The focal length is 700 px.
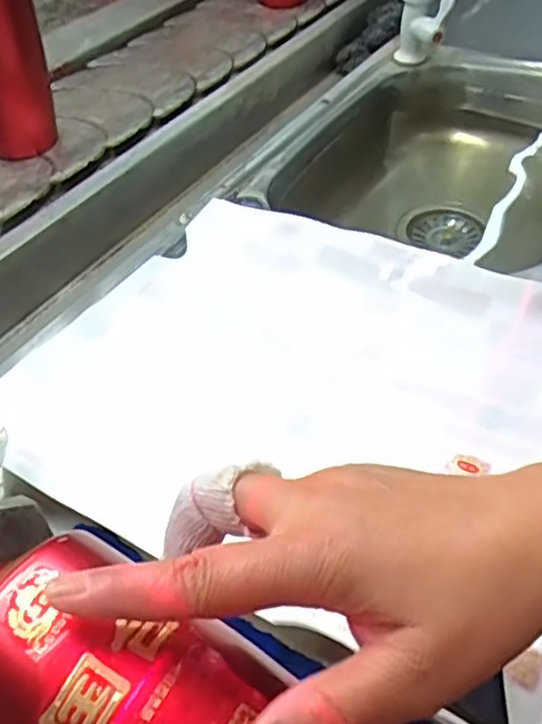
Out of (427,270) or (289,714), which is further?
(427,270)

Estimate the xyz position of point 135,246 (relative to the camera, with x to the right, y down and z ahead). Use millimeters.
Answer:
(-130, -111, 666)

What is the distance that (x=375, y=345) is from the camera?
0.50 meters

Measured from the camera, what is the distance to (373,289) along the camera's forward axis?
0.54 meters

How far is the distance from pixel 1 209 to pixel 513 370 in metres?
0.45

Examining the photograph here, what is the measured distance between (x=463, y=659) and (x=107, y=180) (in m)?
0.53

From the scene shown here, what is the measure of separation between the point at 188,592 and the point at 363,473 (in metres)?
0.08

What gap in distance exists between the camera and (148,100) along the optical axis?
80.3cm

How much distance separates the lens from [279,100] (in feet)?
2.66

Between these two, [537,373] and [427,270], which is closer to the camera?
[537,373]

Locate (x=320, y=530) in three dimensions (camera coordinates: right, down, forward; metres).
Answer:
(0.016, 0.054, 0.226)

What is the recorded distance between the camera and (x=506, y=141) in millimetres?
839

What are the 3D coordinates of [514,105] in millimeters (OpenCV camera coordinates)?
(307, -323, 882)

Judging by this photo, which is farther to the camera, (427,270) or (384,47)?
(384,47)

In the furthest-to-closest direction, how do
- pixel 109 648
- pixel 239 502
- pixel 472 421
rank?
pixel 472 421 > pixel 239 502 > pixel 109 648

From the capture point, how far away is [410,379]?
0.47m

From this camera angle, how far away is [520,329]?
0.50 meters

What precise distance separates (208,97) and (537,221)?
15.42 inches

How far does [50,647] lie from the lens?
0.22 meters

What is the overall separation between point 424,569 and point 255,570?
0.172 ft

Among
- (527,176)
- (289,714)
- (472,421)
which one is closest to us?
(289,714)

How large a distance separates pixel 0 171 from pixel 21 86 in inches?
3.40

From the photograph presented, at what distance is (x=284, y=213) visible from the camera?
0.59 m
